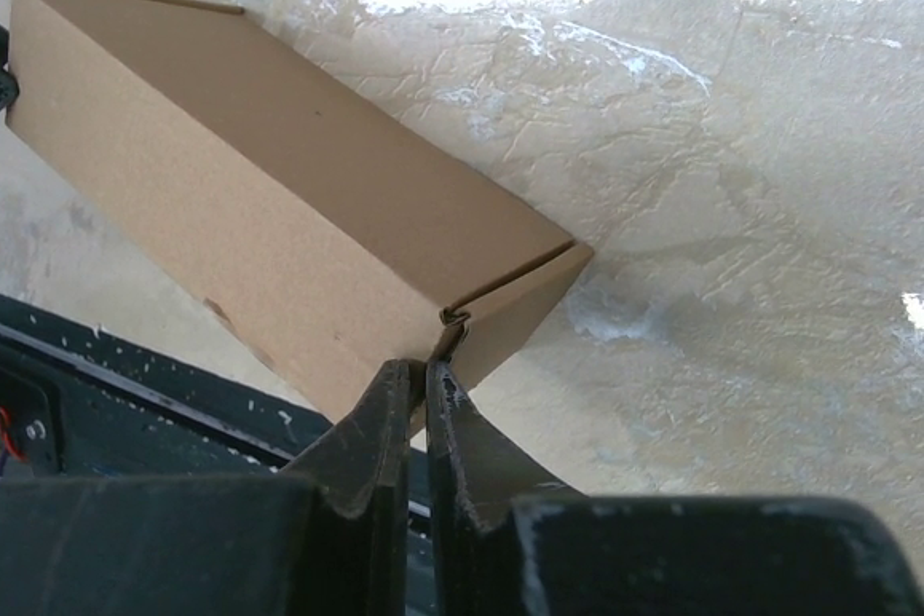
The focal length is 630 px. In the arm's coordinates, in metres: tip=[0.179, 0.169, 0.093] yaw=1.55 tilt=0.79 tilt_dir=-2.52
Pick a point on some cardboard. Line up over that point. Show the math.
Cardboard: pixel (340, 243)
Where the gripper would land: (481, 334)
Gap right in the image ≈ -0.022 m
Gap up in the image ≈ 0.029 m
Image right, in the arm's axes = (cos(yaw), sin(yaw)) = (cos(1.55), sin(1.55)) = (0.021, 1.000)
Image up, in the arm's axes = (-sin(yaw), cos(yaw)) = (-1.000, 0.021)
Move = gap right · image right + gap up · image up = -0.022 · (0.021, 1.000) + 0.029 · (-1.000, 0.021) = (-0.029, -0.021) m
New position = tip + move = (0.179, 0.169) + (-0.029, -0.021) = (0.150, 0.148) m
Length of the move = √((-0.029)² + (-0.021)²) = 0.036 m
Lined up already (within 0.02 m)? 0.036 ≥ 0.02, so no
